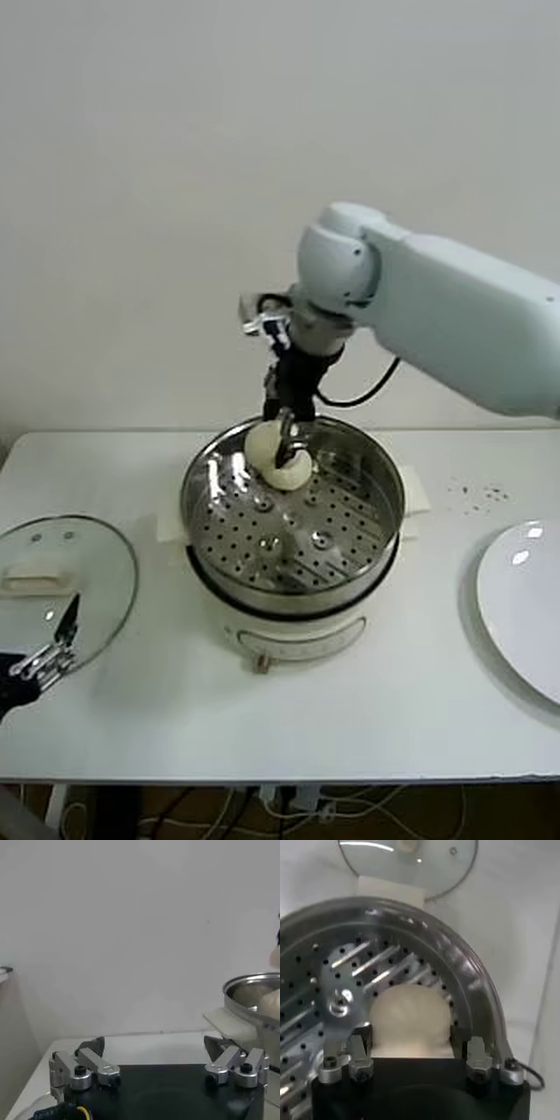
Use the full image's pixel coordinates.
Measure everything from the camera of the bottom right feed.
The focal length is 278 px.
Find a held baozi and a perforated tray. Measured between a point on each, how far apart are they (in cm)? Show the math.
Held baozi: pixel (411, 1020), depth ~ 22.9 cm
Perforated tray: pixel (307, 1021), depth ~ 33.1 cm
Gap across the image ~ 12.1 cm
Depth gap = 33.1 - 22.9 = 10.2 cm
Straight-line distance = sqrt(gap across the image**2 + depth gap**2) = sqrt(12.1**2 + 10.2**2) = 15.8 cm
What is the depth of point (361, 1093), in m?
0.14
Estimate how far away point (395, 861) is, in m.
0.54
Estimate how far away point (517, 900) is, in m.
0.57
